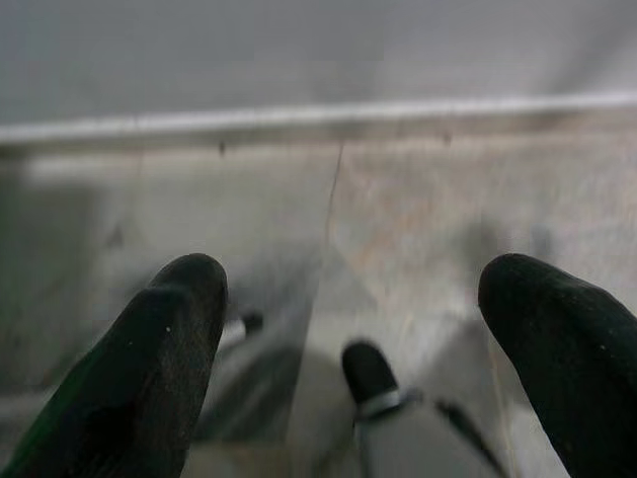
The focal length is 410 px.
What depth would a depth sensor at the camera report for the grey tiled floor at (420, 209)?
about 681 millimetres
Estimate depth: the spot at pixel (458, 170).
about 689 millimetres
What's the camera depth reading for the spot at pixel (593, 417)?
about 64 millimetres
From the camera, how far is the spot at pixel (538, 263)?
about 90 millimetres
How far off is the spot at pixel (573, 184) from whoever took this picture?
about 667 millimetres
